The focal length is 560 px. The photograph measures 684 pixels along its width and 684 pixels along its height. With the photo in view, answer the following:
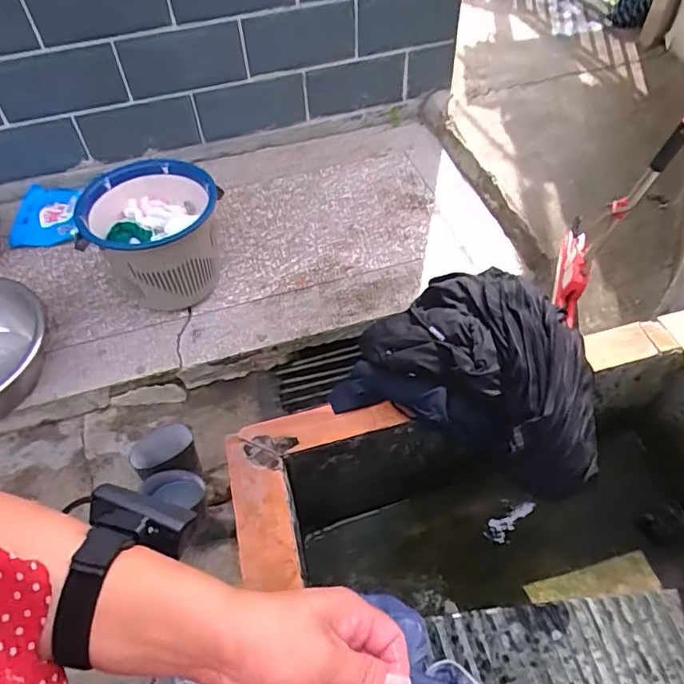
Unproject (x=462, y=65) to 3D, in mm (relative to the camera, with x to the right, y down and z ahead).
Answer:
(511, -1177, 2368)

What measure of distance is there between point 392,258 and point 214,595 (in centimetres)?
153.9

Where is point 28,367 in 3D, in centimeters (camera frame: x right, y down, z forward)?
(-87.8, 7.3, 155.9)

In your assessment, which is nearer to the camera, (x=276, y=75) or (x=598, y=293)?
(x=598, y=293)

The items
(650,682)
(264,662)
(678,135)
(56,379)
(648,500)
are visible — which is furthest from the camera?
(56,379)

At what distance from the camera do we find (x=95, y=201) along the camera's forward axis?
1546 millimetres

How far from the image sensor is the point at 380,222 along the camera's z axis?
1.879m

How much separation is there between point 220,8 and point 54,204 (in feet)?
2.792

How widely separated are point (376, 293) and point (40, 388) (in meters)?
1.003

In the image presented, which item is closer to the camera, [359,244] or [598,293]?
[598,293]

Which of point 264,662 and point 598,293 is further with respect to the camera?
point 598,293

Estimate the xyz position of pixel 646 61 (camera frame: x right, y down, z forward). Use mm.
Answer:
(1276, -1179, 2338)

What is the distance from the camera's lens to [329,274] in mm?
1749

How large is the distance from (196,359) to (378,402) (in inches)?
37.49

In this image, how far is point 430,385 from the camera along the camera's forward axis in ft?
2.265

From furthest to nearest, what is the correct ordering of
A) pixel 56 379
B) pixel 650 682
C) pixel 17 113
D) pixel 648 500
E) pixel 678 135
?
pixel 17 113
pixel 56 379
pixel 678 135
pixel 648 500
pixel 650 682

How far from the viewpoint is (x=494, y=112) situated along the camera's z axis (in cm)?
208.8

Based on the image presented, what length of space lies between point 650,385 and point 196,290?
1.178m

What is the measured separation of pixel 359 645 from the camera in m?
0.338

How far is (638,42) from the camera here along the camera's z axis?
7.779ft

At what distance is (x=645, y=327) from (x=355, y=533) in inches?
20.75

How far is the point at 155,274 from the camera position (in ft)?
5.016

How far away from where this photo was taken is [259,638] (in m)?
0.313
